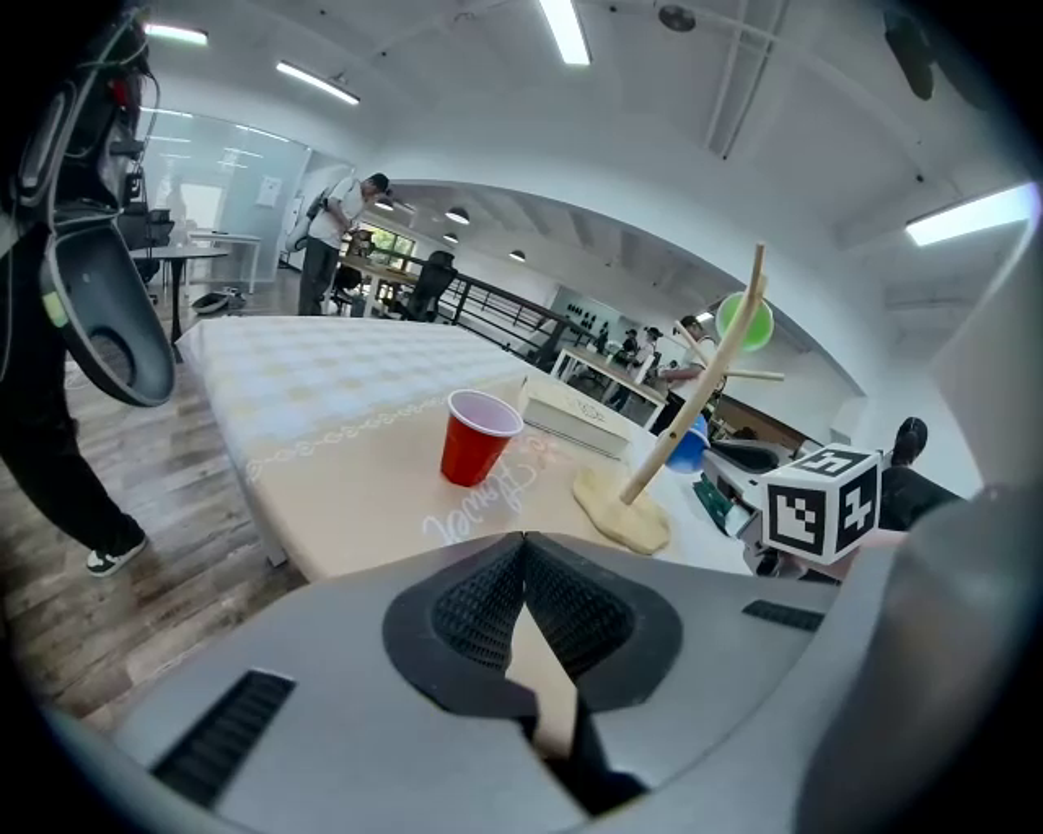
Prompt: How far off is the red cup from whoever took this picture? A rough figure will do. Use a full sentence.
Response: In this image, the depth of the red cup is roughly 20 cm.

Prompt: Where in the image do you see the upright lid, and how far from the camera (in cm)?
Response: No upright lid in view, so I can't say.

